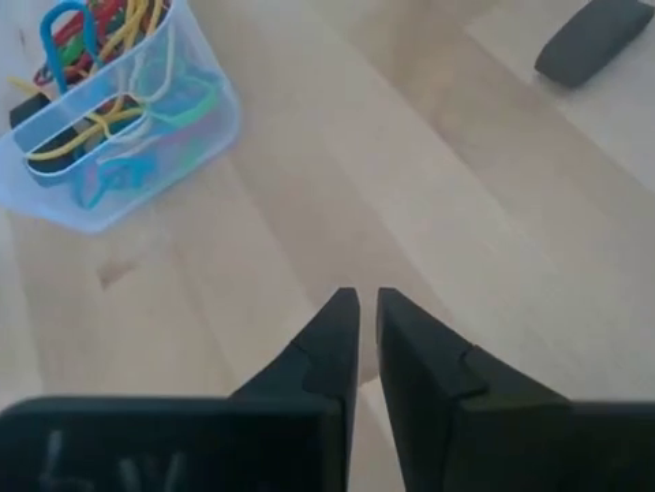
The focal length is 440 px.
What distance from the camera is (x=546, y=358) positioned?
0.164 metres

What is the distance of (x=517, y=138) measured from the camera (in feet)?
0.659

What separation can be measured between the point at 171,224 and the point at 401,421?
18.7 cm

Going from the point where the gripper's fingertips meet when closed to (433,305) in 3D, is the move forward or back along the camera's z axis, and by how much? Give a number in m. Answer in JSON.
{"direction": "forward", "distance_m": 0.074}

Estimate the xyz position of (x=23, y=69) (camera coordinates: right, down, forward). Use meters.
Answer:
(-0.234, -0.136, 0.333)

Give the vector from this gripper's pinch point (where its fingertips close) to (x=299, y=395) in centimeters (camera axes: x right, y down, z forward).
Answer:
(-1.3, 0.2, -5.0)

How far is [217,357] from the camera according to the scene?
20.1cm

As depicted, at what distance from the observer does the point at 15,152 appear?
18.0 cm

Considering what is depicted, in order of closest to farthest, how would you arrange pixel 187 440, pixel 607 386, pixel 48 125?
pixel 187 440 → pixel 607 386 → pixel 48 125

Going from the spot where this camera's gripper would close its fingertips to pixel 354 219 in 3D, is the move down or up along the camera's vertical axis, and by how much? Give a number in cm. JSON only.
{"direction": "up", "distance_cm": 3.1}

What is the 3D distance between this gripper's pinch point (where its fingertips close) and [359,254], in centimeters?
9.2

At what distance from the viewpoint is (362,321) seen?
189mm

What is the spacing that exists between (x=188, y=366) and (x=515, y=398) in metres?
0.172

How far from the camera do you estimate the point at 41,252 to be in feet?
0.842

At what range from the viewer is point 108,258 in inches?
9.45

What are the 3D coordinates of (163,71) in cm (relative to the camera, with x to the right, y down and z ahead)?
(-7.1, -7.5, 18.8)

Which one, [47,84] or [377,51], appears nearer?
[377,51]

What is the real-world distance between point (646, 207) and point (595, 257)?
0.029 metres

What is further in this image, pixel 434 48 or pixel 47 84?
pixel 47 84

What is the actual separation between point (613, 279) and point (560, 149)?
61 mm

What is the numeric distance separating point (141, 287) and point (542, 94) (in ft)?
0.715

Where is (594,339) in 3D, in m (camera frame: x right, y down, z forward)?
(0.098, 0.034, 0.162)

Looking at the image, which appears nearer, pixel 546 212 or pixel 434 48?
pixel 546 212

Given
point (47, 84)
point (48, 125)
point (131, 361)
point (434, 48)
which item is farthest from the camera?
point (47, 84)

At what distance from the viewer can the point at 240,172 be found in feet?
0.780

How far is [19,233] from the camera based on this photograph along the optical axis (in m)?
0.268

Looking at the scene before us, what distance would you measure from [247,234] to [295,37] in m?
0.129
